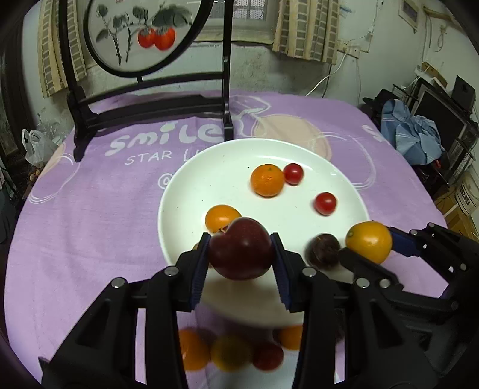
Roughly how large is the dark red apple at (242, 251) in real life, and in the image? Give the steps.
Real size ≈ 3.8 cm
Edge pixels: (216, 271), (268, 233)
Size in the image = √((268 - 216)² + (271 - 233)²) = 64 px
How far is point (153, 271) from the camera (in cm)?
17.3
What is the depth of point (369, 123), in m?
0.414
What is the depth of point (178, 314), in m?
0.146
